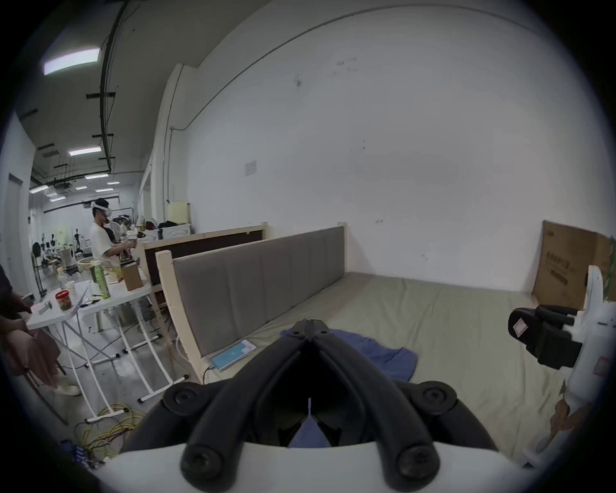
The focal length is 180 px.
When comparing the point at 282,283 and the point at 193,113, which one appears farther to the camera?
the point at 193,113

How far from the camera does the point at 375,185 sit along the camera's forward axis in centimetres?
117.8

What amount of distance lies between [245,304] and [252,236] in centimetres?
116.9

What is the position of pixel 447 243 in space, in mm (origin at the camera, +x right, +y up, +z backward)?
(899, 27, -958)

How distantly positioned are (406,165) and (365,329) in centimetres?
104.0

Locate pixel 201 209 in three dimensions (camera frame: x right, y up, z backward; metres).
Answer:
(-1.863, 0.659, -2.817)

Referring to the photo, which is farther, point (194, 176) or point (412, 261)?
point (194, 176)

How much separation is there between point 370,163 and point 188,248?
148.2cm

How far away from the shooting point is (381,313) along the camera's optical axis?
760mm

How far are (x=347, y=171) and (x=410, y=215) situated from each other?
56.1cm

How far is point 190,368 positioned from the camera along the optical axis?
34.86 inches

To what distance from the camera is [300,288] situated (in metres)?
0.918

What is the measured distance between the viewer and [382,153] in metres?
1.099

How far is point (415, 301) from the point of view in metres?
0.827

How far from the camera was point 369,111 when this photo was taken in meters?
1.069

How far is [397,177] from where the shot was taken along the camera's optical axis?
42.51 inches

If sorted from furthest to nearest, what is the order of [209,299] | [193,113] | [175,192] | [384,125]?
[175,192] > [193,113] > [384,125] > [209,299]

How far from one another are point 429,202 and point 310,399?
49.28 inches

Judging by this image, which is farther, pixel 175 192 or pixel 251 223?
pixel 175 192

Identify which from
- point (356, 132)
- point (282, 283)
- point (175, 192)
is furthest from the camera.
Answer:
point (175, 192)

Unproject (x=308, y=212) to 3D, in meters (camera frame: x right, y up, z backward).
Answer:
(0.002, 0.295, -1.547)

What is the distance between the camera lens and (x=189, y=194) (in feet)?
10.205

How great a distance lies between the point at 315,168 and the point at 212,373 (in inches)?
58.85
